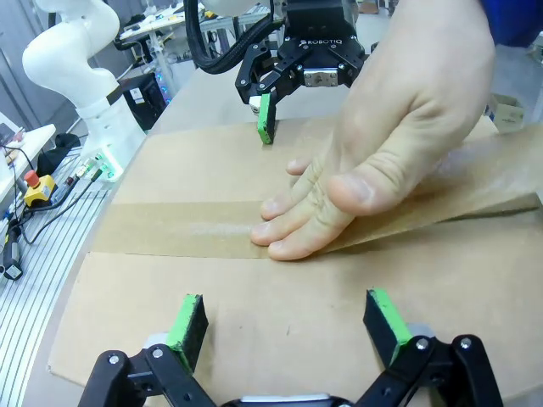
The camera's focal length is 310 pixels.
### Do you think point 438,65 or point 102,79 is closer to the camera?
Point 438,65 is in front.

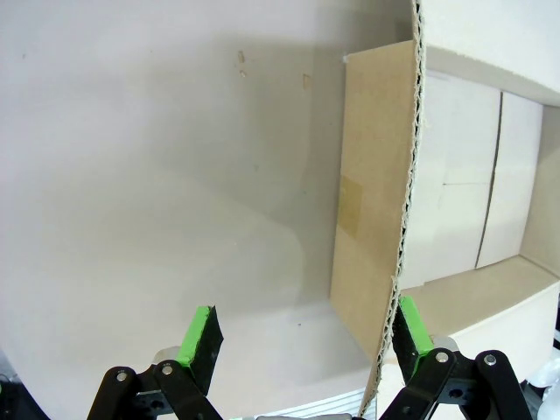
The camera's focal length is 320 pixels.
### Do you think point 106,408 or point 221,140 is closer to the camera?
Point 106,408 is in front.

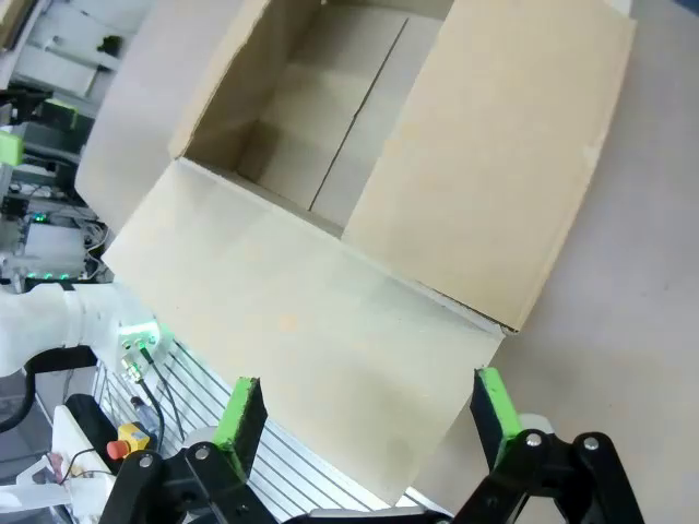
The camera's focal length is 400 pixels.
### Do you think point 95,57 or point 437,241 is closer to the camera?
Point 437,241 is in front.

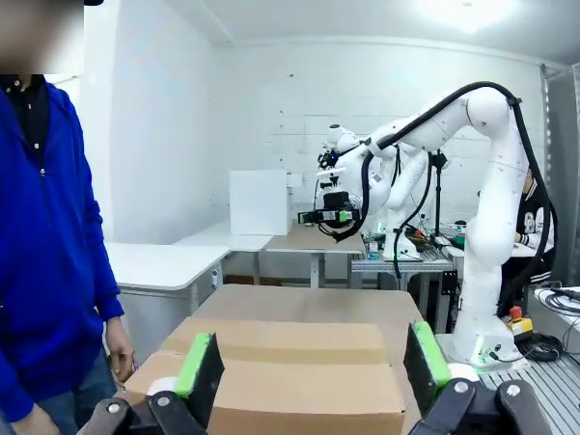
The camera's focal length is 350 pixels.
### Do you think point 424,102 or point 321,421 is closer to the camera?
Point 321,421 is in front.

